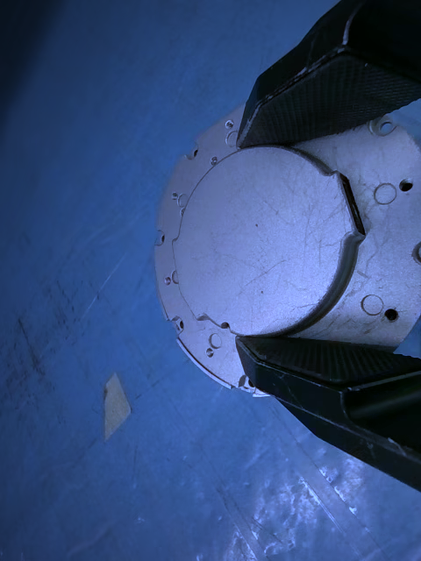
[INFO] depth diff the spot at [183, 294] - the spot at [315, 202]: 25 mm.
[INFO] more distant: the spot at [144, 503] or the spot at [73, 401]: The spot at [73, 401].
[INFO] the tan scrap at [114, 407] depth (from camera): 183 mm.
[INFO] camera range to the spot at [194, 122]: 171 mm.
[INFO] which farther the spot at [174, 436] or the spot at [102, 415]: The spot at [102, 415].
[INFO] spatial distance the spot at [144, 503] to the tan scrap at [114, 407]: 48 mm.
